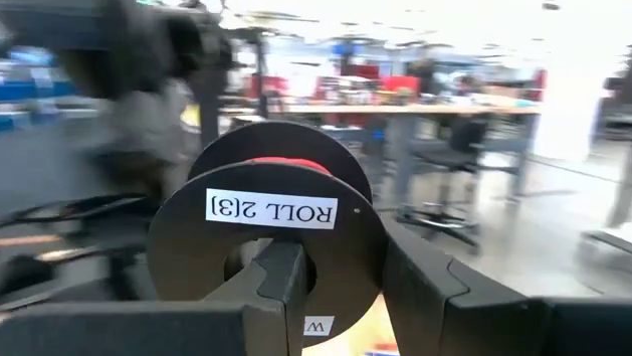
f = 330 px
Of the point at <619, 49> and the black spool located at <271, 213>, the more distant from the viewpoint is the point at <619, 49>.
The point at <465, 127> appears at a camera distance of 2.19m.
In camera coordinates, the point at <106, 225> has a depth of 0.16m.
